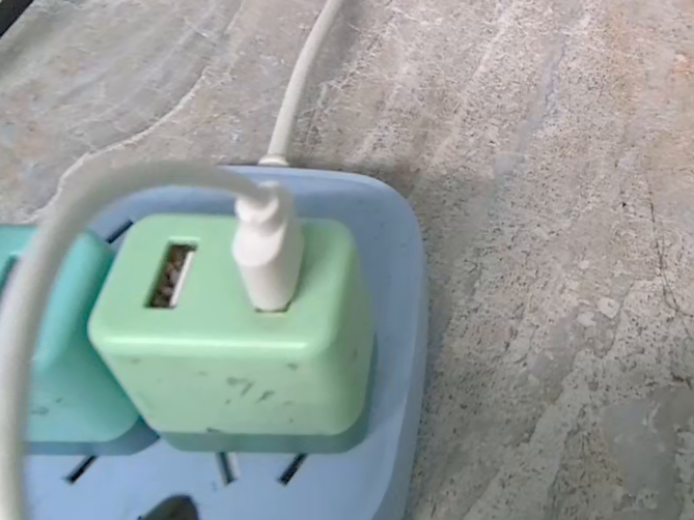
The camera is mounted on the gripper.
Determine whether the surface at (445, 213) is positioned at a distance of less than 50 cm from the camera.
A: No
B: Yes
B
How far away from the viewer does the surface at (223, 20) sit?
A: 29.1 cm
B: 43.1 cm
A
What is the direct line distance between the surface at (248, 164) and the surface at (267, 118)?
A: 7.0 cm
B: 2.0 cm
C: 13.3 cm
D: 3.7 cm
B
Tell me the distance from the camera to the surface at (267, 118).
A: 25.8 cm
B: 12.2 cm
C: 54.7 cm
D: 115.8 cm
A
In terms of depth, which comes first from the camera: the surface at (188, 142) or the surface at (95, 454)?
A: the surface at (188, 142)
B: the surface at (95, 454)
B
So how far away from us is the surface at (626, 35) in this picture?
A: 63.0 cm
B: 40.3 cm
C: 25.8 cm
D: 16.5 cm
C
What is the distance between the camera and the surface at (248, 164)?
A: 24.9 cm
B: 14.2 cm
A
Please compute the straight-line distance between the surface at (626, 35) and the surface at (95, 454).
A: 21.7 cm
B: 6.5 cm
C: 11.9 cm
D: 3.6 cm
A
